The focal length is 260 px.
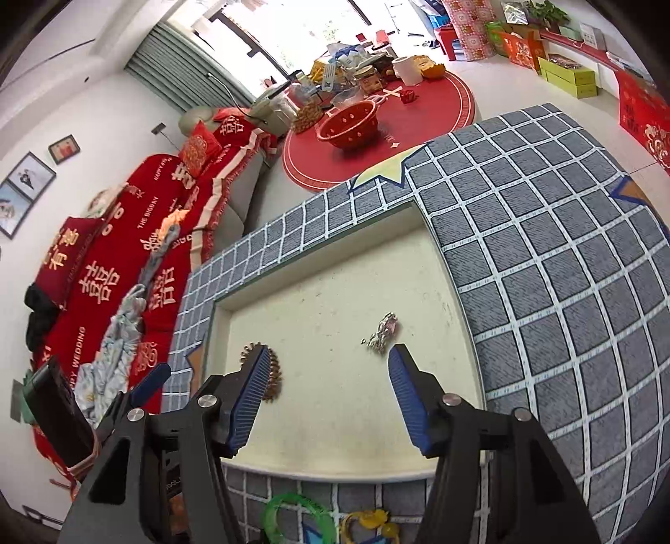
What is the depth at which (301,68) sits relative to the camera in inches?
123.59

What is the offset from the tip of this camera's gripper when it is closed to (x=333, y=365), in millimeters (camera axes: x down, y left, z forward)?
(33, -3, 90)

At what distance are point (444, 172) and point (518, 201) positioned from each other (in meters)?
0.094

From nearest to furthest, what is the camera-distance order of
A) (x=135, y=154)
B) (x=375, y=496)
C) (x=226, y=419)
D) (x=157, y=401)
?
(x=226, y=419), (x=375, y=496), (x=157, y=401), (x=135, y=154)

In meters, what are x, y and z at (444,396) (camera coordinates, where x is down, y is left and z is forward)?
(0.038, -0.039, 0.076)

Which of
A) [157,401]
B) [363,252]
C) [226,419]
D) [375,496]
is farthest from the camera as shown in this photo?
[157,401]

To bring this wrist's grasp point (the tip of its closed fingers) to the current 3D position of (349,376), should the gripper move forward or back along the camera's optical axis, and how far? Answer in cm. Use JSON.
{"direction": "forward", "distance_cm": 7.6}

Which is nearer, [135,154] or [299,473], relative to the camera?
[299,473]

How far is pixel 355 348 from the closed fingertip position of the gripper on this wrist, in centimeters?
9.0

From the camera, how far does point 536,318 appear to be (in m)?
0.138

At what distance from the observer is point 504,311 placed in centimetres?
15.6

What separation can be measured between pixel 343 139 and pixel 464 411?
2.055 ft

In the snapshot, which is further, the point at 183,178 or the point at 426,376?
the point at 183,178

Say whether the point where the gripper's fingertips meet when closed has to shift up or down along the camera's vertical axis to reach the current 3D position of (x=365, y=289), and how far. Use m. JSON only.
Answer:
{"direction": "up", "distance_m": 0.033}

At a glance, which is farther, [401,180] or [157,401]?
[157,401]

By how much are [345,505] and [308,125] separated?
1.100 metres

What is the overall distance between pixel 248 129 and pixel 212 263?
1.789 metres

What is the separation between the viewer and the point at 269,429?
0.735ft

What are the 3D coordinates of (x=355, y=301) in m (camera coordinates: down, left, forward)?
(0.014, -0.025, 0.238)

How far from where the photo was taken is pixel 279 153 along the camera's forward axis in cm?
212.3

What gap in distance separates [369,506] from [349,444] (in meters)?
0.057

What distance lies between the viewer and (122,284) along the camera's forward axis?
1.159m

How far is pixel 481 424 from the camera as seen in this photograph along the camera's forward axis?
0.065 meters

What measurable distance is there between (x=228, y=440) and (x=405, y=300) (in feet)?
0.583

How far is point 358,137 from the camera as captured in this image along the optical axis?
552mm

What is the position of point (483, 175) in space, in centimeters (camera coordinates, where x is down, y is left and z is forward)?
(-11.5, -16.0, 21.3)

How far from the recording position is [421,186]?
25.6cm
